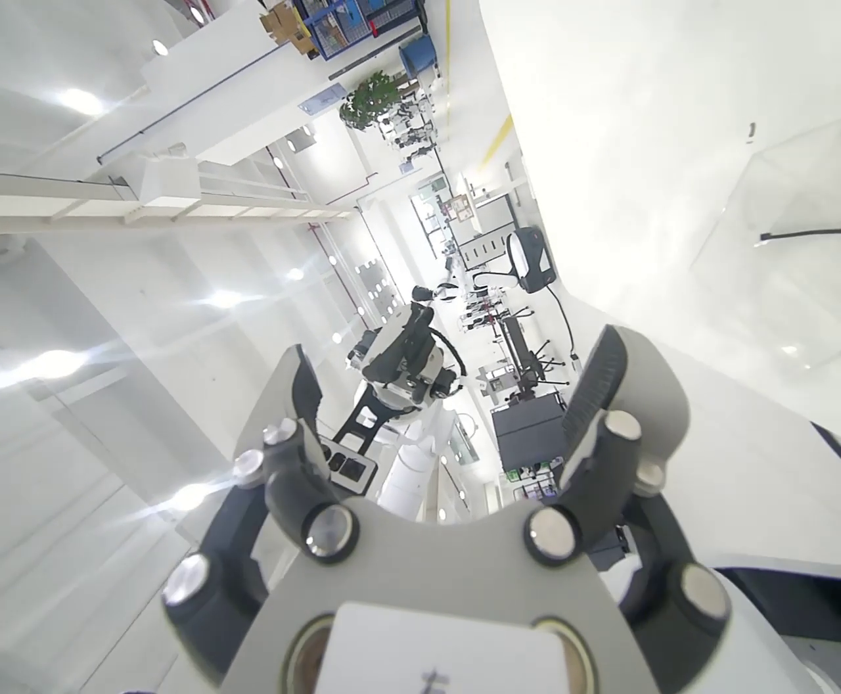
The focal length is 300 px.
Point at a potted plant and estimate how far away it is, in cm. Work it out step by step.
Location: (375, 94)
Endpoints: (345, 123), (395, 78)
Span in pixels = √((395 - 345)² + (123 - 78)²) = 67 px
True span ≈ 106.6 cm
Distance from the camera = focal length × true span / span in pixels = 300 × 106.6 / 67 = 477.3 cm
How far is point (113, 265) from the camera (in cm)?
393.3
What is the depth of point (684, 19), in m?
0.191
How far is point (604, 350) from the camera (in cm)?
8.9
